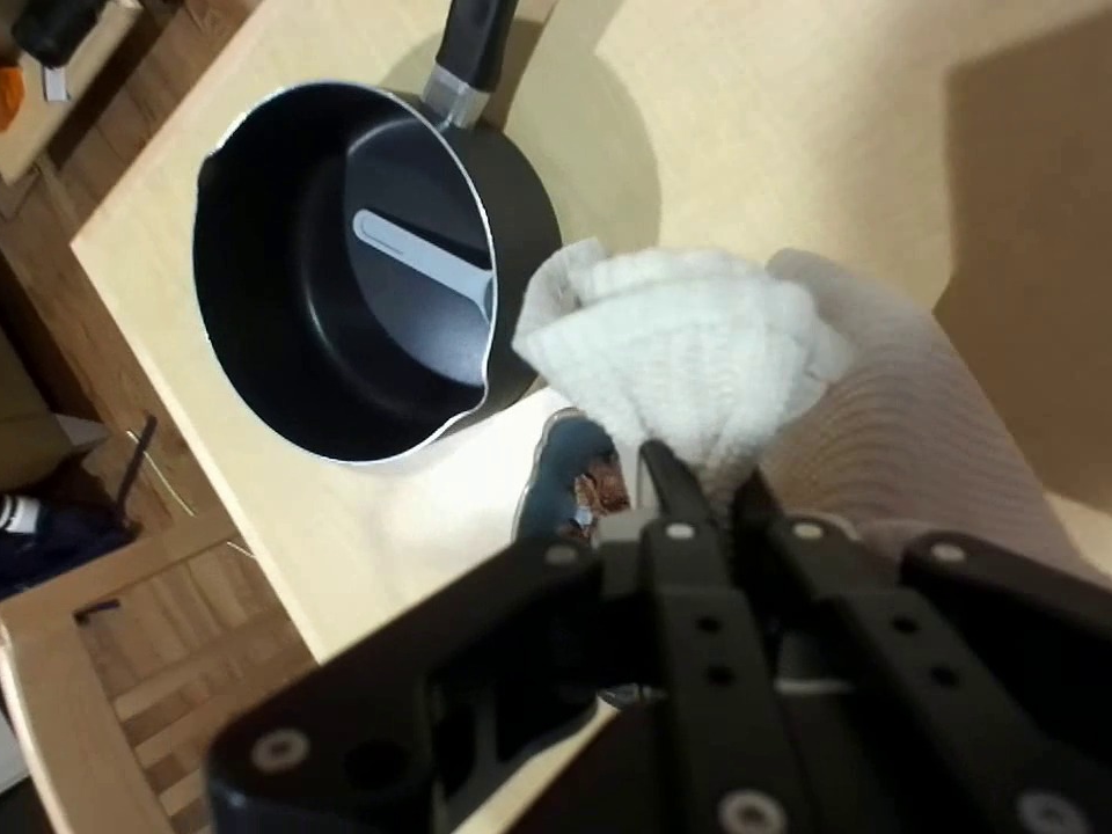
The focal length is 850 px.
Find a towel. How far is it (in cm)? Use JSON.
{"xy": [683, 343], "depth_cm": 16.7}
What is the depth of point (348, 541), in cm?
61.1
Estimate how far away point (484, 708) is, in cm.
10.8
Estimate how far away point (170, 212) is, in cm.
61.2
